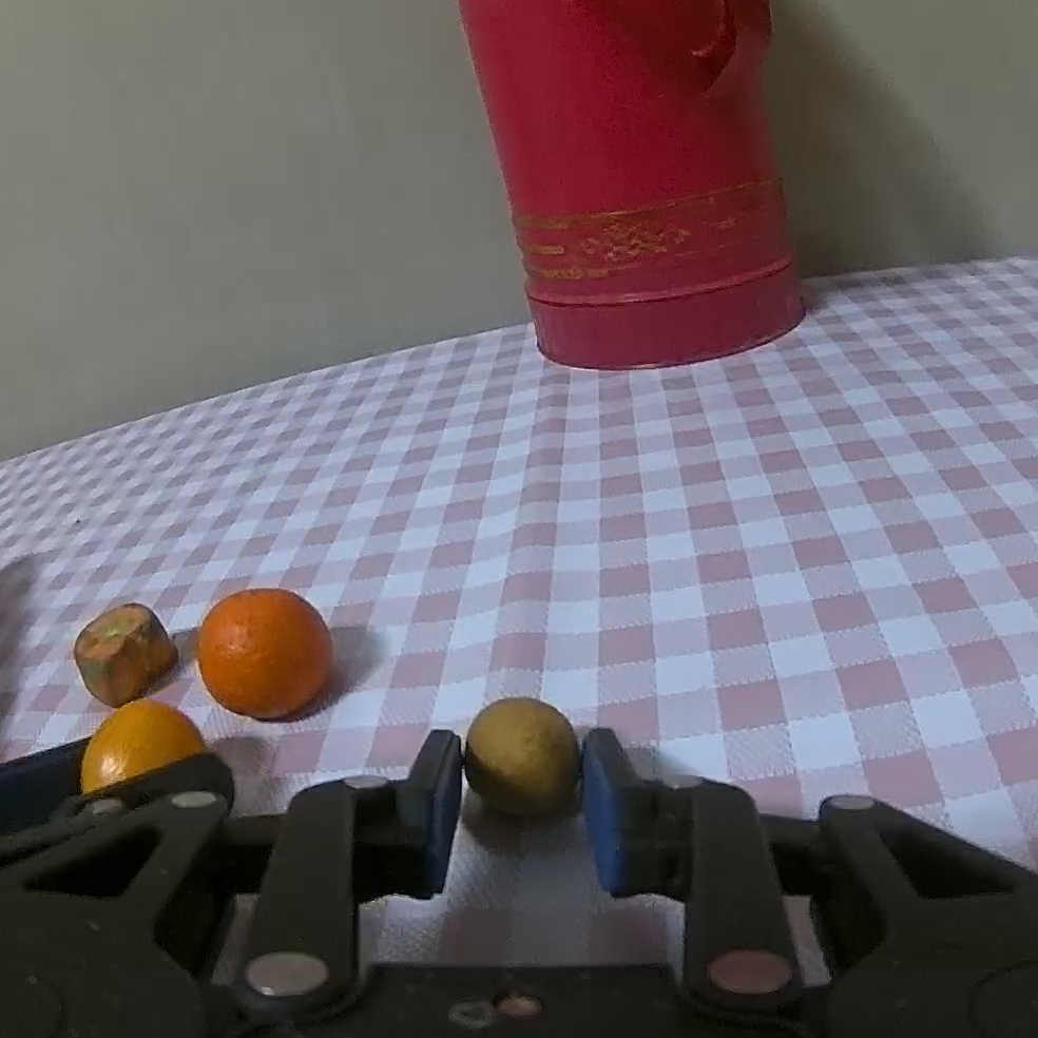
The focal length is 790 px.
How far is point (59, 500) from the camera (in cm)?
43.2
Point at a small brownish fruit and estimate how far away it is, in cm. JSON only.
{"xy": [522, 755], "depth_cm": 13.7}
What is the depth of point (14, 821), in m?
0.15
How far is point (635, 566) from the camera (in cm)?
23.6
